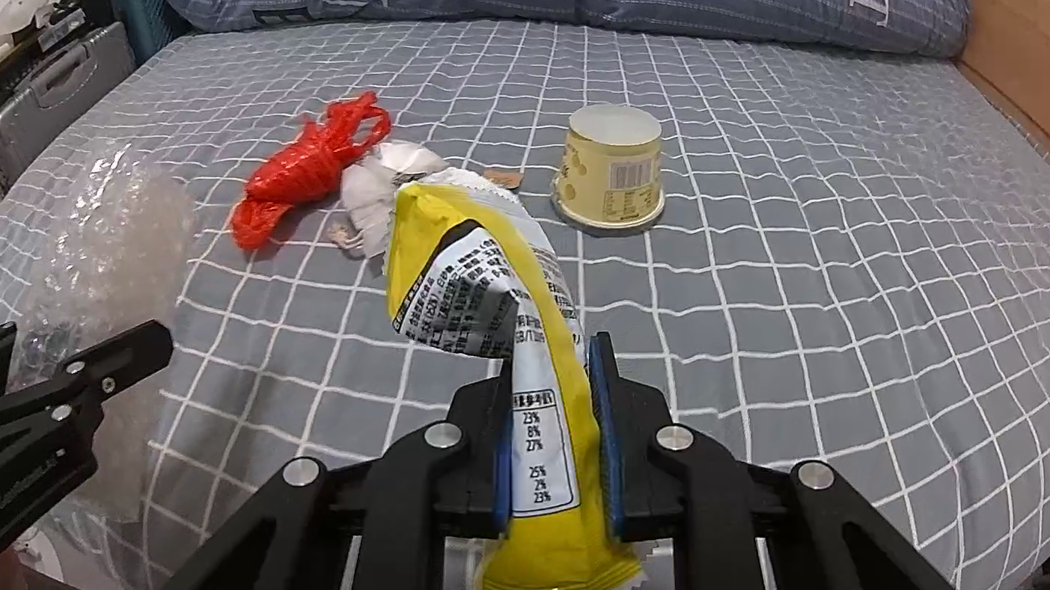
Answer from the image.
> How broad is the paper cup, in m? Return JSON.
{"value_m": 0.070}
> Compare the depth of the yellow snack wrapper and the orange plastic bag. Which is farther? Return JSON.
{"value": "orange plastic bag"}
